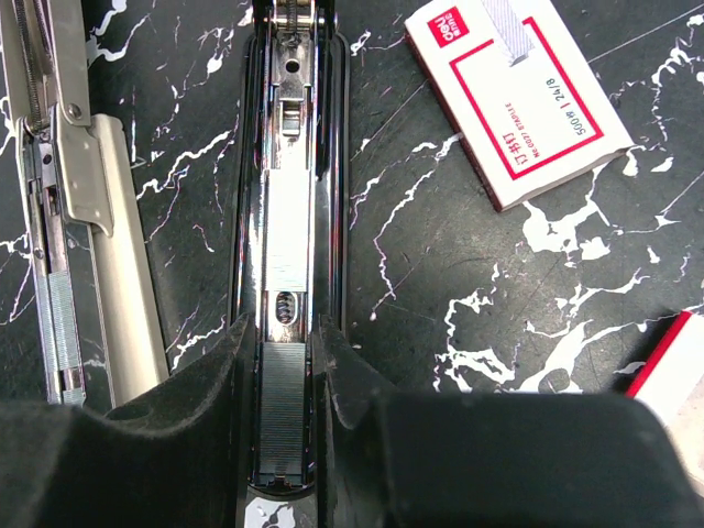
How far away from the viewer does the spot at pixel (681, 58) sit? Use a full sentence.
The depth of the spot at pixel (681, 58) is 14.8 cm.
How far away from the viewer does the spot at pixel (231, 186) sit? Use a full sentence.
The depth of the spot at pixel (231, 186) is 17.5 cm.
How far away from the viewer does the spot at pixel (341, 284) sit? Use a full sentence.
The depth of the spot at pixel (341, 284) is 14.3 cm.
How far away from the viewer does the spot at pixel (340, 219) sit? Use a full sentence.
The depth of the spot at pixel (340, 219) is 14.4 cm.
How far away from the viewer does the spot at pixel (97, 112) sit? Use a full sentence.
The depth of the spot at pixel (97, 112) is 19.0 cm.
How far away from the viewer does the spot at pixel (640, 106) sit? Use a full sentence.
The depth of the spot at pixel (640, 106) is 15.0 cm.
